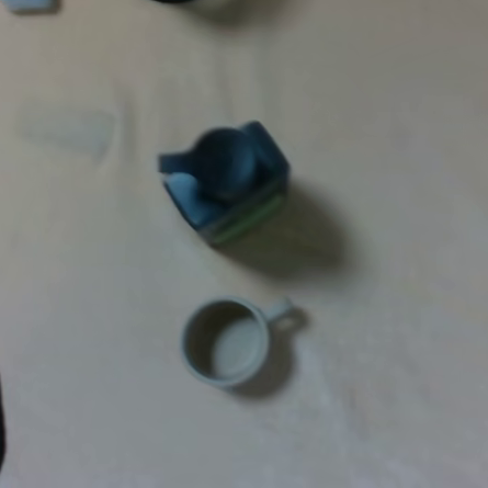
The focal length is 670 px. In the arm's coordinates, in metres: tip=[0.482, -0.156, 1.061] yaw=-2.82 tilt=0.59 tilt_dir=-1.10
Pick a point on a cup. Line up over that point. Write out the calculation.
Cup: pixel (227, 341)
Spot straight below the gripper: (268, 360)
Error right in the picture ≈ -0.027 m
Error up in the picture ≈ 0.011 m
Picture right, in the arm's axes = (cos(yaw), sin(yaw)) = (cos(-2.82), sin(-2.82)) = (-0.949, -0.316)
Picture up, in the arm's axes = (-sin(yaw), cos(yaw)) = (0.316, -0.949)
Move = error right * picture right + error up * picture up = -0.027 * (-0.949, -0.316) + 0.011 * (0.316, -0.949) = (0.029, -0.002) m
Target = tip + move = (0.482, -0.156) + (0.029, -0.002) = (0.511, -0.158) m
Distance to move = sqrt(0.029^2 + (-0.002)^2) = 0.029 m
Lined up before moving (within 0.02 m)? 0.029 >= 0.02, so no
